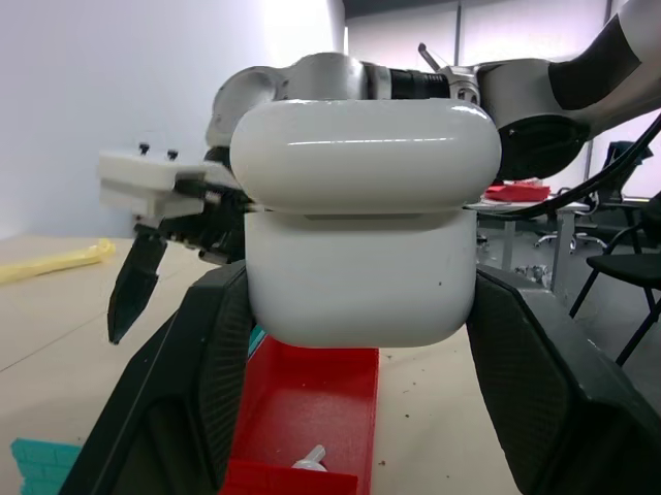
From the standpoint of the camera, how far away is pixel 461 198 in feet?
0.251

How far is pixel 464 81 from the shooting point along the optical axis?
0.880ft

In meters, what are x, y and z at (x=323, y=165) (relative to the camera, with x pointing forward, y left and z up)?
(0.073, 0.001, 0.015)

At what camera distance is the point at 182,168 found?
0.172 meters

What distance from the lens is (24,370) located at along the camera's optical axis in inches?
11.63

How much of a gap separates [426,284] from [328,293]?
2.0 cm

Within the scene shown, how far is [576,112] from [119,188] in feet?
0.912

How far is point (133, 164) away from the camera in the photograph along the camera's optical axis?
161 mm

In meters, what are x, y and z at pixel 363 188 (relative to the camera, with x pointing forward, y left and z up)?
(0.074, -0.006, 0.011)

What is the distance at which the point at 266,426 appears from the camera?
0.237 meters

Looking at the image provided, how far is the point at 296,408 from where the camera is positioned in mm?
254

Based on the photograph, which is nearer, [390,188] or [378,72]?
[390,188]

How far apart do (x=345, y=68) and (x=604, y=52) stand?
6.46 inches

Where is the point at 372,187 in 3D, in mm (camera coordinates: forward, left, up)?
(74, -8, 12)

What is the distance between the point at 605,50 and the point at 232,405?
0.302 m

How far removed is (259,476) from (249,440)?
0.078m

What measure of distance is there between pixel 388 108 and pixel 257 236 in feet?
0.120

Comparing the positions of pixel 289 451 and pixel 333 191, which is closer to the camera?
pixel 333 191

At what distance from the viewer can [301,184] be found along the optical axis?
0.074 meters

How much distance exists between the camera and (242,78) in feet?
0.859

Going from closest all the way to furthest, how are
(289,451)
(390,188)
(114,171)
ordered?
1. (390,188)
2. (114,171)
3. (289,451)

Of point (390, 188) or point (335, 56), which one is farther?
point (335, 56)

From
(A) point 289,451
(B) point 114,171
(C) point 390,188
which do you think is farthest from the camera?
(A) point 289,451
